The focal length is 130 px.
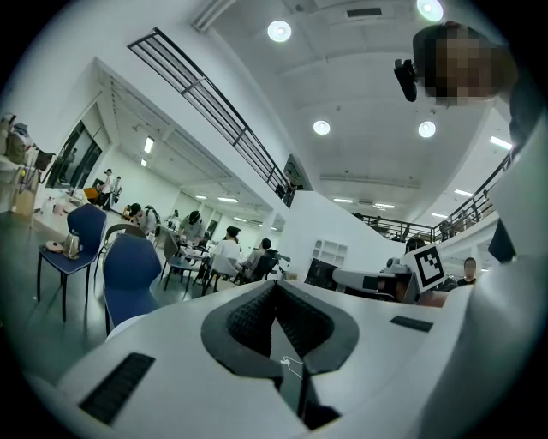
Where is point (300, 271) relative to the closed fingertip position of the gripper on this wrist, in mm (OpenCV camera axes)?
(846, 1706, 4009)

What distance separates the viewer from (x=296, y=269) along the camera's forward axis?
421.2 centimetres

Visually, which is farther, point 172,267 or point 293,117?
point 293,117

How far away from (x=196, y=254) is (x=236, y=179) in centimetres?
207.3

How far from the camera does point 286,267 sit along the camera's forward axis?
13.992 feet

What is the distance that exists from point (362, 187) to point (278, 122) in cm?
642.3

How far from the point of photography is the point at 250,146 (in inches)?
139.24

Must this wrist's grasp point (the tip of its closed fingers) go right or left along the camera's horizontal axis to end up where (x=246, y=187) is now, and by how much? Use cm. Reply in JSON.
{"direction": "left", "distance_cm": 83.7}

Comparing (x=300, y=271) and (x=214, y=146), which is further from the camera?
(x=300, y=271)

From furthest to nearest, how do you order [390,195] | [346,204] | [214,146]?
1. [346,204]
2. [390,195]
3. [214,146]

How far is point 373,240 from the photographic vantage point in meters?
3.639

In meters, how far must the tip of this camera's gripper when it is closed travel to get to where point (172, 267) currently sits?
2.224

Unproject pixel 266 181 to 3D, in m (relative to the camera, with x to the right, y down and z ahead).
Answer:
(-0.301, -1.297, 4.335)

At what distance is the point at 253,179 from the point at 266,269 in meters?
2.416

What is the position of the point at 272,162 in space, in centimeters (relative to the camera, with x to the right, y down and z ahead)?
(-9.7, -198.8, 432.2)

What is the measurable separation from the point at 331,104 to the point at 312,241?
515.6cm

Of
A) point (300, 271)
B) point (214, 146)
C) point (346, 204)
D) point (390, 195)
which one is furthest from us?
point (346, 204)

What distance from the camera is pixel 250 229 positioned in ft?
26.806

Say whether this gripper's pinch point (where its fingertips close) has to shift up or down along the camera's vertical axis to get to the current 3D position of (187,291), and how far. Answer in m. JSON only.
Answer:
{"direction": "down", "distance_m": 1.228}

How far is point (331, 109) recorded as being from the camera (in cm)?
381.1

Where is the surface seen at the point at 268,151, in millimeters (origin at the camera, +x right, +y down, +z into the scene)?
(-246, -2359, 4196)

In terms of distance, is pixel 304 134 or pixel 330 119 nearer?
pixel 330 119

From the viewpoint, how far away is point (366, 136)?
4.299 metres

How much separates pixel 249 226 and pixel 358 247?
6302mm

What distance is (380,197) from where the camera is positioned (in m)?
7.210

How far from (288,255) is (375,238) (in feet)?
10.099

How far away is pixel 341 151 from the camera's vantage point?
18.125ft
